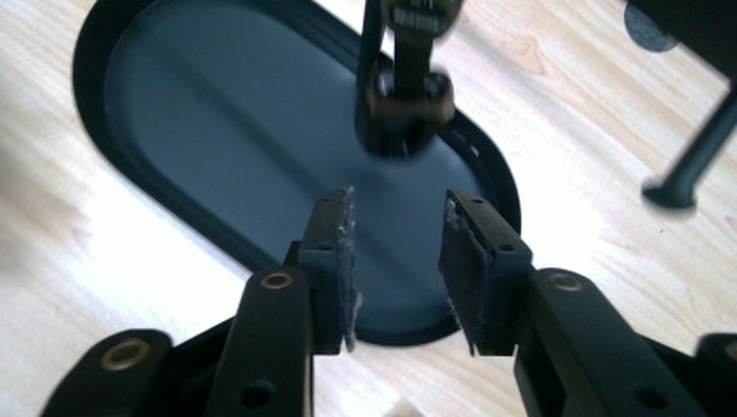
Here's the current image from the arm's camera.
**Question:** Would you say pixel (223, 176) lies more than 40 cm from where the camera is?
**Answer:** No.

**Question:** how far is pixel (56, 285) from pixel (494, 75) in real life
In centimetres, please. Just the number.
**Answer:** 32.6

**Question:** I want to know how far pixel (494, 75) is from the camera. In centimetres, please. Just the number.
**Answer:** 26.9

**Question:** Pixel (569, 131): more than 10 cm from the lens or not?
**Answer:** Yes.

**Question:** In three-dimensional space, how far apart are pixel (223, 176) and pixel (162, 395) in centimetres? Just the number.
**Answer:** 21.3

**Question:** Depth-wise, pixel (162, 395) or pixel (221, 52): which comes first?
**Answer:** pixel (162, 395)

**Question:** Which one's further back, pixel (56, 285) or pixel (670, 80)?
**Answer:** pixel (670, 80)

